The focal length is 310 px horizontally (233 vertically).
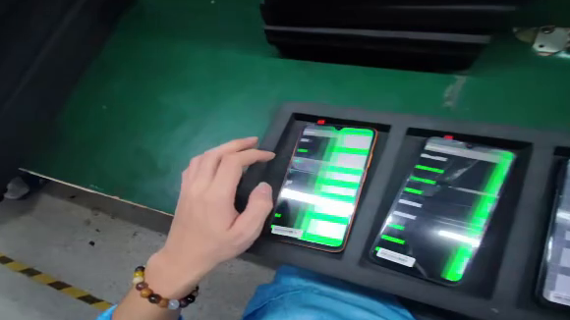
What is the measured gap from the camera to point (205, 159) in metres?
0.27

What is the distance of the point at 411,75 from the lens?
0.39 meters

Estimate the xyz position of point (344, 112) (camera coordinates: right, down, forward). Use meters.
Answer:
(0.062, -0.066, 0.351)

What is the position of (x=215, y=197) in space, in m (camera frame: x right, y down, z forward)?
(-0.058, 0.041, 0.244)

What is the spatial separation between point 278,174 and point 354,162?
79 millimetres

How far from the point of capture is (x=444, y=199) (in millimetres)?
293

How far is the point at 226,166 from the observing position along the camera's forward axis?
9.85 inches

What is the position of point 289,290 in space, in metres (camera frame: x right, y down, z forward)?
(0.007, 0.267, 0.444)

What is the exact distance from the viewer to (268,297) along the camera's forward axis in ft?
1.46

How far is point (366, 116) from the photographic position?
1.122ft

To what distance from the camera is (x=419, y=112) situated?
35.1cm

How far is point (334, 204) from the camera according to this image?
0.982 ft

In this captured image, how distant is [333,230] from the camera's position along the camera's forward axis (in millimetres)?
289
